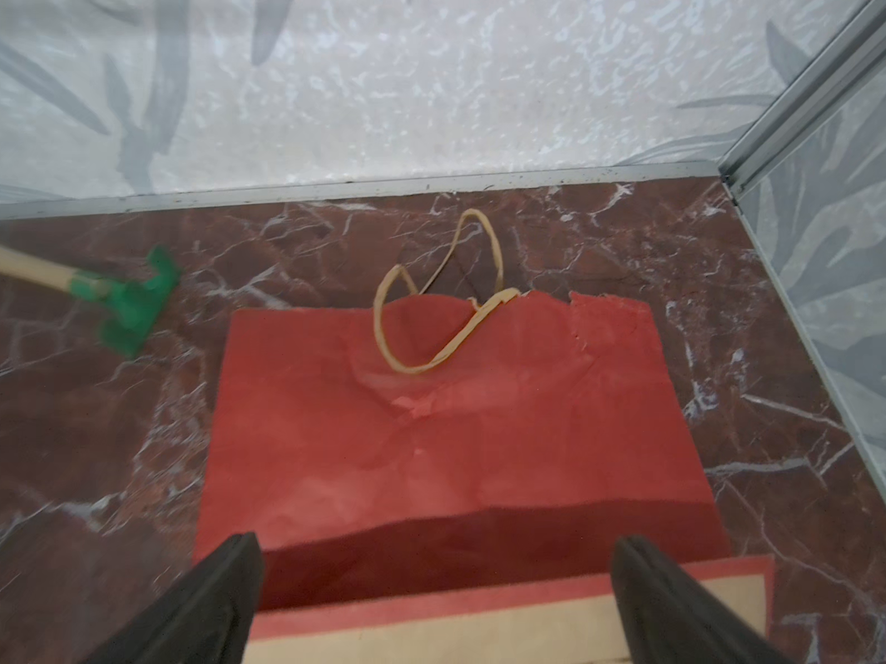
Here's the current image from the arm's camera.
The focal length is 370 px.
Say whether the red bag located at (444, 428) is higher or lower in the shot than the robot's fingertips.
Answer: higher
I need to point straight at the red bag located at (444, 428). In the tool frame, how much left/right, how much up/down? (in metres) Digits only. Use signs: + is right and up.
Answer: 0.005, -0.075
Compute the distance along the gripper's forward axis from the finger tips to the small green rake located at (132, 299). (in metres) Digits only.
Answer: 0.196
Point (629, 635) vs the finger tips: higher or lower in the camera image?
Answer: lower
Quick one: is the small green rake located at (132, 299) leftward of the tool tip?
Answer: yes
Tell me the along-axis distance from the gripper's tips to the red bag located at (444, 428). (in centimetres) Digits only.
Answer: 13.5
